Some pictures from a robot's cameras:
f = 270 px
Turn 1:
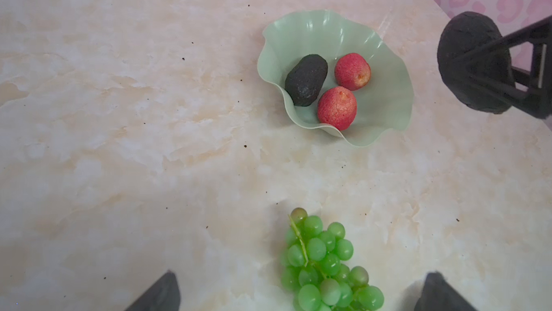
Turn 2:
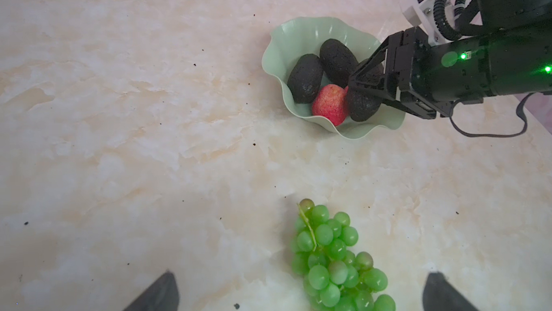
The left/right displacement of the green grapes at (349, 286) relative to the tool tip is 4.8 cm to the right.
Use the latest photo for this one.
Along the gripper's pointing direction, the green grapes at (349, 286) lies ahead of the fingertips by 10.4 cm.
